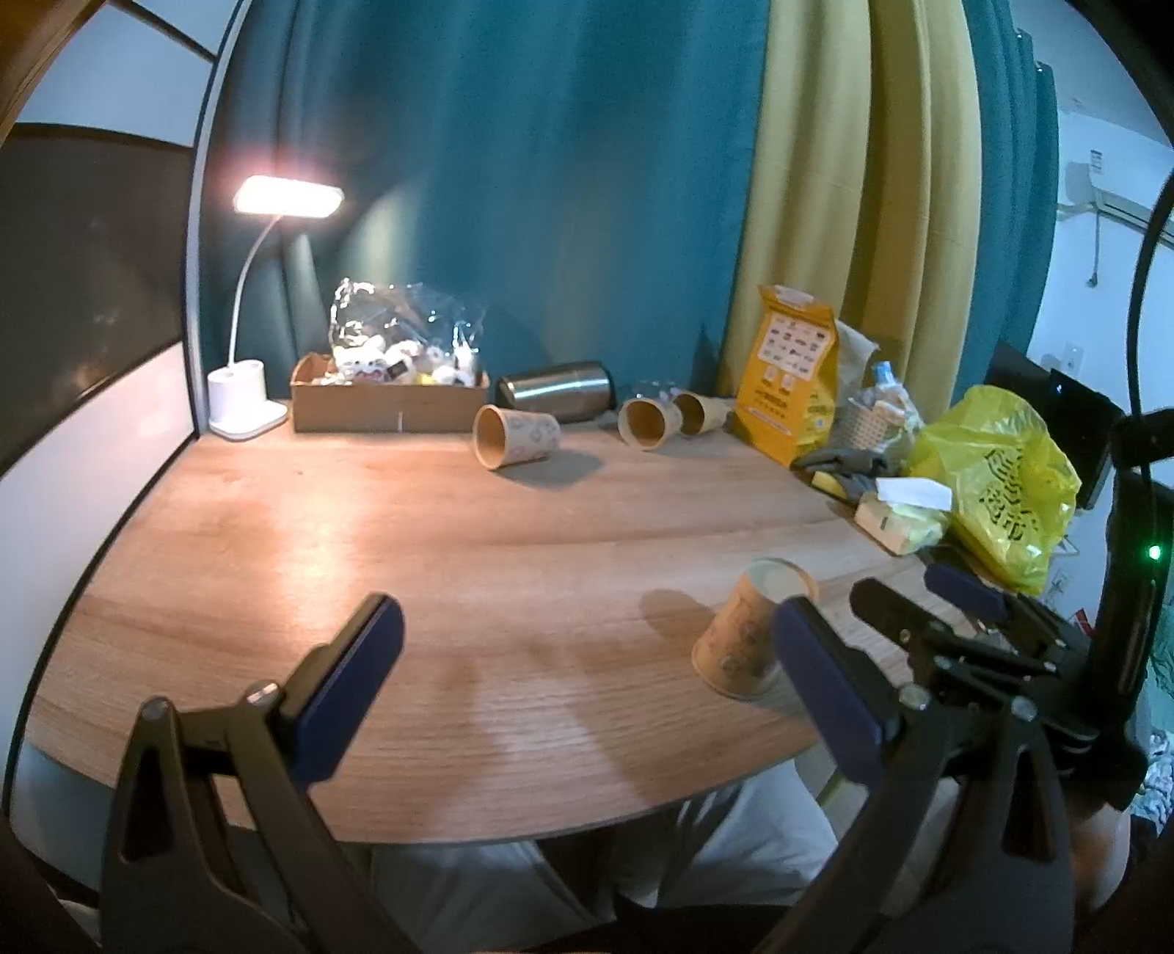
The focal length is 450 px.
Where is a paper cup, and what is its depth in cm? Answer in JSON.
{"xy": [507, 439], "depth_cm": 46.4}
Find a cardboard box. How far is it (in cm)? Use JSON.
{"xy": [352, 409], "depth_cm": 49.1}
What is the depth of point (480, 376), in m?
0.59
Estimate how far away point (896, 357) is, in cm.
69.9
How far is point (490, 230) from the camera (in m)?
0.55
